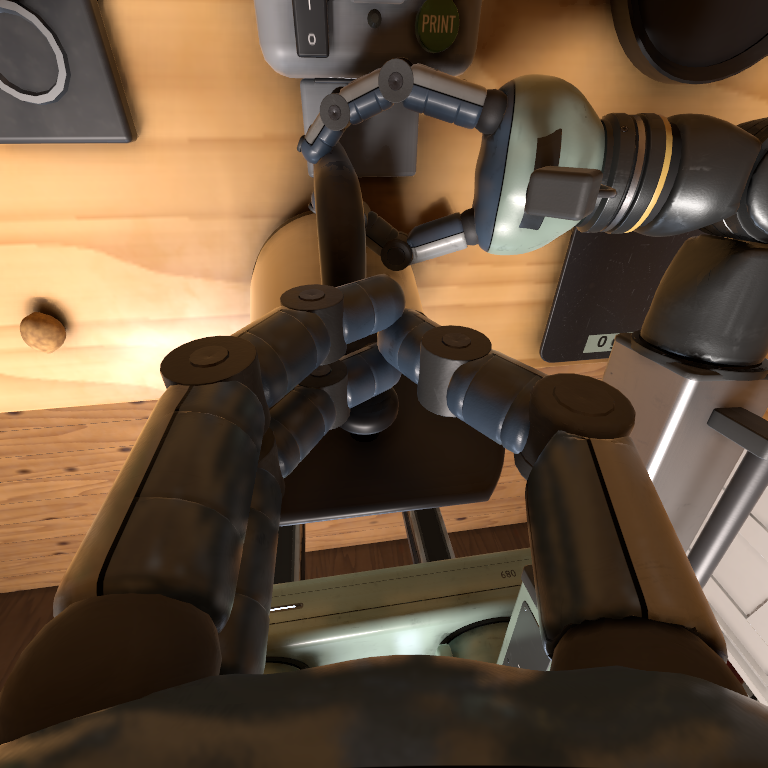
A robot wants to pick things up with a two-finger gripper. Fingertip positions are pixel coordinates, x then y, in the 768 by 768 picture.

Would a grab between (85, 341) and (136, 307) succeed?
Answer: No

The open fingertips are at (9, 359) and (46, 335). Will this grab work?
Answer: No

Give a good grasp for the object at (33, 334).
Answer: [[10, 291], [80, 359]]

